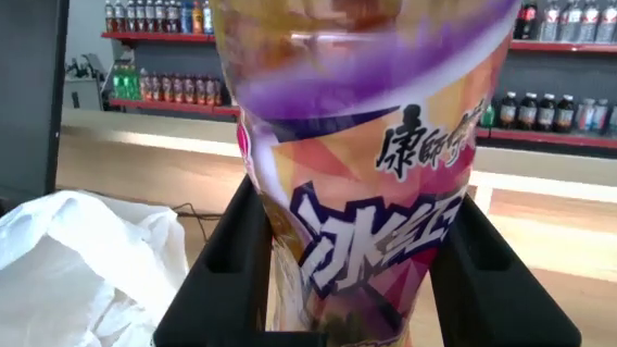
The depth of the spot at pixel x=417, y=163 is 0.07 metres.
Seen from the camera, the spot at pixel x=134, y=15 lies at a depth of 1.97 metres.
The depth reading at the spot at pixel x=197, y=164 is 0.61 metres.
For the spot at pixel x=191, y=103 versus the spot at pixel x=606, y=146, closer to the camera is the spot at pixel x=606, y=146.
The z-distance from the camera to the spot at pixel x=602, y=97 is 1.59 metres.
